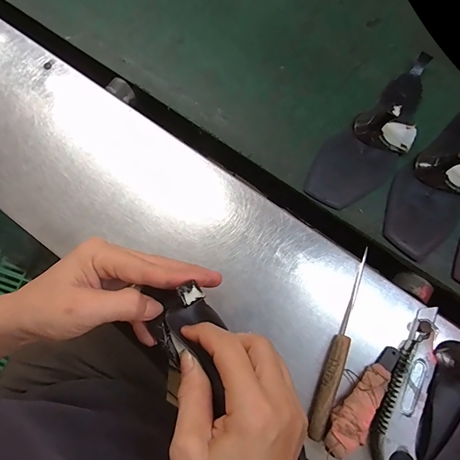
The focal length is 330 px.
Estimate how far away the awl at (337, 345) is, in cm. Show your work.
Edge pixels: (367, 248), (310, 439)
True size across the view: about 20.3 cm
Size in pixels = sqrt((367 - 310)^2 + (439 - 248)^2) = 199 px
Depth = focal length * true size / size in pixels = 330 * 20.3 / 199 = 33.7 cm
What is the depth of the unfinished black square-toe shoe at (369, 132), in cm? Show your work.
Edge pixels: (307, 174), (432, 57)
True size across the view: about 21.1 cm
Size in pixels = sqrt((432 - 307)^2 + (174 - 57)^2) = 171 px
Depth = focal length * true size / size in pixels = 330 * 21.1 / 171 = 40.7 cm
